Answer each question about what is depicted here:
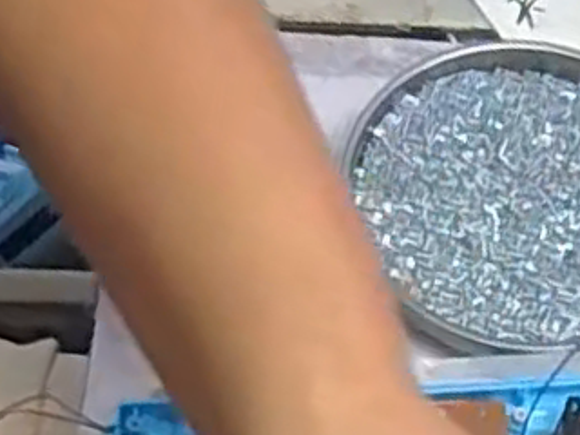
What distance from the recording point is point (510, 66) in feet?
1.456

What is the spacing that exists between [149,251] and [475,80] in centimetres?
23.3

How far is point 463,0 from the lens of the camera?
473mm

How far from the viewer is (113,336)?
1.485ft

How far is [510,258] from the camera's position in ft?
1.319

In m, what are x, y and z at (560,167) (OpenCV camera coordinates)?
(0.107, -0.020, 0.420)

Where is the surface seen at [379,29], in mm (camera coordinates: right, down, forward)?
(39, -81, 473)

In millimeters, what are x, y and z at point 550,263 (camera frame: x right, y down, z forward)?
(98, 17, 400)

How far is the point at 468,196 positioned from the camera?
0.417 m

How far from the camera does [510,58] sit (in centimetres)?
44.4

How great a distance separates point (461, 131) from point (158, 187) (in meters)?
0.212

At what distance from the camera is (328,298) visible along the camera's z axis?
0.215 metres

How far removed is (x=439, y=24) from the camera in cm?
46.9

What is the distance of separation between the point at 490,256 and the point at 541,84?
84mm

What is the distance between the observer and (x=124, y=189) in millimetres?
253
